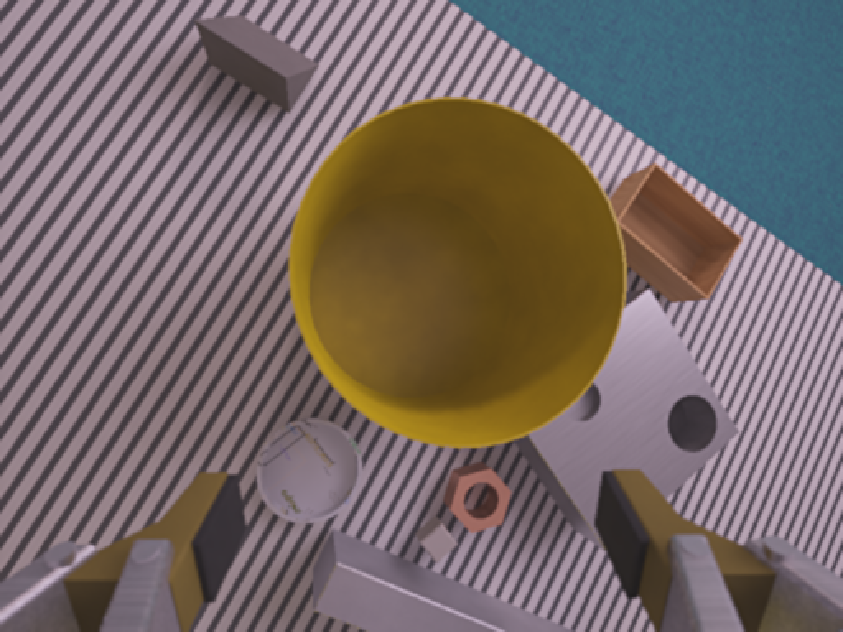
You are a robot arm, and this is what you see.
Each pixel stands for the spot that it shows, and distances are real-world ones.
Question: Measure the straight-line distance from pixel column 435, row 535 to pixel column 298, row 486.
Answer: 9.6 centimeters

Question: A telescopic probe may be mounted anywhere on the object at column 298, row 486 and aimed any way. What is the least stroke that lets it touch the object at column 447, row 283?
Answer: 2.9 centimeters

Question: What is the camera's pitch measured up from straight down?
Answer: 13 degrees

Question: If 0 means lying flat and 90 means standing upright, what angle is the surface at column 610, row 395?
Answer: 1 degree

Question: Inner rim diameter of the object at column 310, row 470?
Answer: 6.2 centimeters

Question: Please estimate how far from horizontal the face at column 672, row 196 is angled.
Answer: 90 degrees

